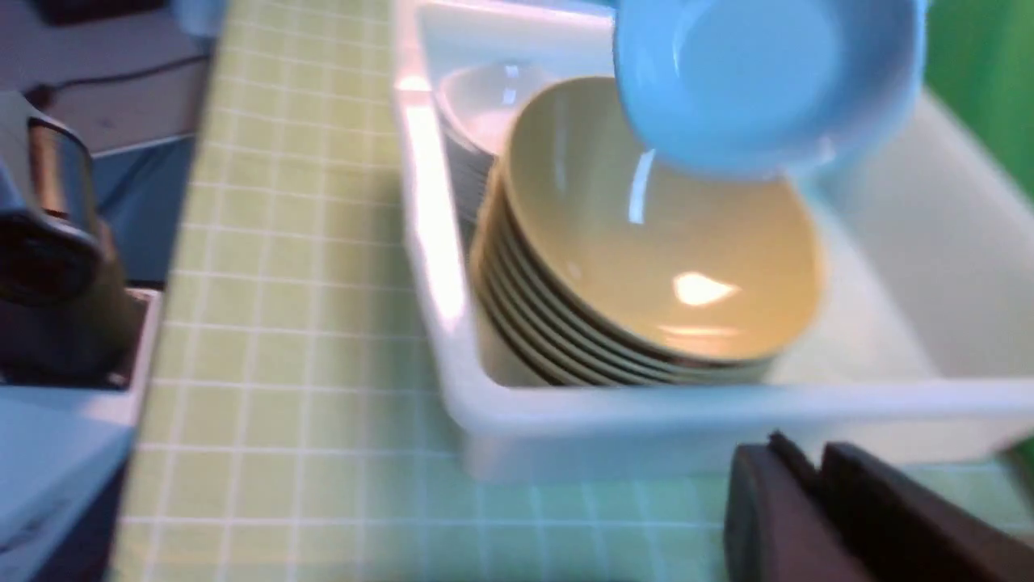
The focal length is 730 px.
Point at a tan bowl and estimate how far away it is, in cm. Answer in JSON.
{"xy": [683, 255], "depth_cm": 51.5}
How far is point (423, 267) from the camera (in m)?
0.437
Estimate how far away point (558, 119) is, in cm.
50.0
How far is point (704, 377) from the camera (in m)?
0.433
